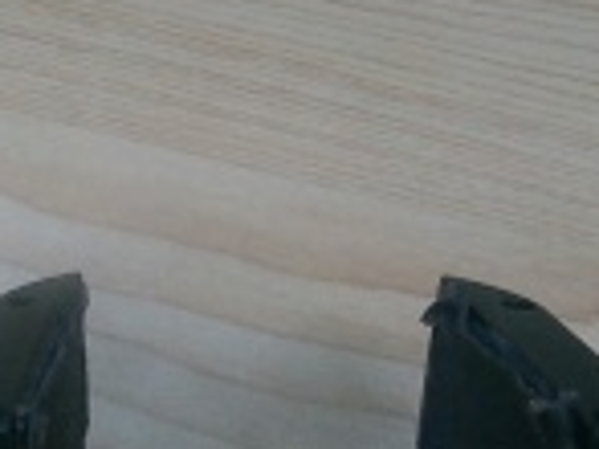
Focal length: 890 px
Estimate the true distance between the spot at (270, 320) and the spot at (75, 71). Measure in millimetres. 64 mm
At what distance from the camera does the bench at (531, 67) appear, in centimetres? 17.7 cm
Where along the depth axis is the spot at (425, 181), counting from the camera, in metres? 0.157 m
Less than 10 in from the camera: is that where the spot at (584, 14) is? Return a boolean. true
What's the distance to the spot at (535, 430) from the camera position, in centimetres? 7.6 cm
